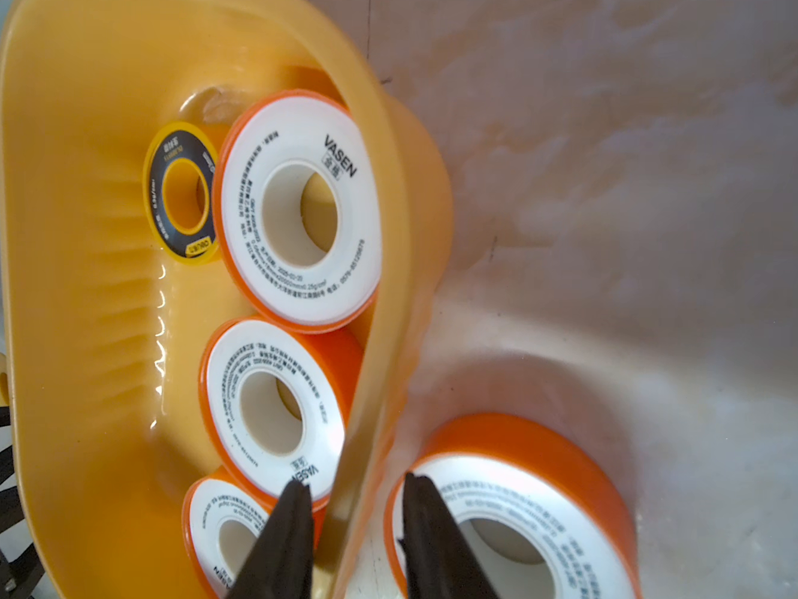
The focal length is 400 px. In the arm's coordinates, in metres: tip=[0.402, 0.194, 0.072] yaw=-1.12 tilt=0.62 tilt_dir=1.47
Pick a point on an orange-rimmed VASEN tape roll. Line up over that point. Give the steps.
Orange-rimmed VASEN tape roll: pixel (265, 400)
Spot straight below the gripper: (360, 502)
Error right in the image ~ -0.071 m
Error up in the image ~ -0.010 m (measured in the arm's xy plane; from this camera angle, the point appears above the landing spot)
Image right, in the arm's axes = (cos(yaw), sin(yaw)) = (cos(-1.12), sin(-1.12)) = (0.436, -0.900)
Image up, in the arm's axes = (-sin(yaw), cos(yaw)) = (0.900, 0.436)
Move = error right * image right + error up * image up = -0.071 * (0.436, -0.900) + (-0.010) * (0.900, 0.436) = (-0.040, 0.060) m
Target = tip + move = (0.402, 0.194) + (-0.040, 0.060) = (0.362, 0.254) m
Distance to move = sqrt((-0.040)**2 + 0.060**2) = 0.072 m
Already lined up (within 0.02 m)? 0.072 >= 0.02, so no
